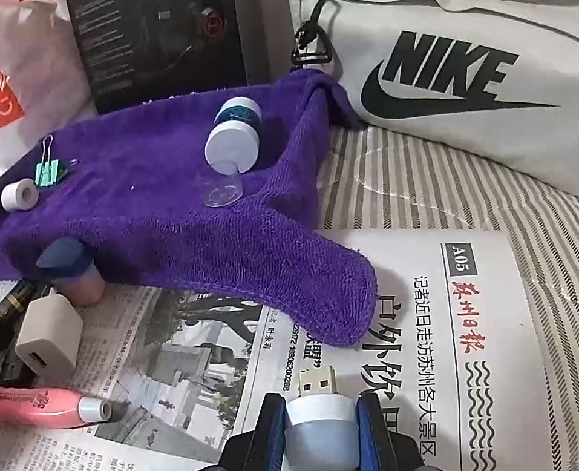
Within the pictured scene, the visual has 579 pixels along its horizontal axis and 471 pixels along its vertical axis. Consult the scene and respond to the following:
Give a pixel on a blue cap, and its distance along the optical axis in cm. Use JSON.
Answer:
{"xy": [69, 267], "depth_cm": 16.3}

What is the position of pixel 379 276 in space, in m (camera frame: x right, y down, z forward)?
(0.040, 0.018, 0.162)

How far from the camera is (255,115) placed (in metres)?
0.269

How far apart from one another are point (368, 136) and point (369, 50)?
73mm

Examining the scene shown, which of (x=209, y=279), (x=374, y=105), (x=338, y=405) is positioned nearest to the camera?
(x=338, y=405)

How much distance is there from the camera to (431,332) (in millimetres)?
134

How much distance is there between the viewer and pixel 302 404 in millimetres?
103

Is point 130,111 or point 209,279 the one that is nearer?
point 209,279

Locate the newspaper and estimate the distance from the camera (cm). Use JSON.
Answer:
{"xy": [434, 322], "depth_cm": 13.7}

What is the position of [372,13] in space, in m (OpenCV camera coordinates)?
(0.056, -0.170, 0.239)

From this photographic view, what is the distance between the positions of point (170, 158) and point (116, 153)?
0.291ft

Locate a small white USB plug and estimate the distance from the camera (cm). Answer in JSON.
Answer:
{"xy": [321, 431], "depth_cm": 9.6}

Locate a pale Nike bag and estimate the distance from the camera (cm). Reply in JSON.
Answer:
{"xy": [507, 55], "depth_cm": 18.8}

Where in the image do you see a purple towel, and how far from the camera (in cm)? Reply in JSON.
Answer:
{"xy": [168, 226], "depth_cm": 16.1}

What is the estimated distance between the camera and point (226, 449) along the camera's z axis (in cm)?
8.4

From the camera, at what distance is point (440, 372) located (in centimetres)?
12.1

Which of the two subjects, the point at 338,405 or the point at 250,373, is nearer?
the point at 338,405

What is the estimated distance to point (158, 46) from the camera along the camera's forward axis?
36.9cm

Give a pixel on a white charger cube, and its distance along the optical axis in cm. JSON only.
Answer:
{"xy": [46, 342], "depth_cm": 13.6}

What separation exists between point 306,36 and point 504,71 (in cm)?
15.0

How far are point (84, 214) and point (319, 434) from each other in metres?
0.243

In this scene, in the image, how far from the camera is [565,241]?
6.81 inches

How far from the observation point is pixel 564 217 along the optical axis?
190 mm
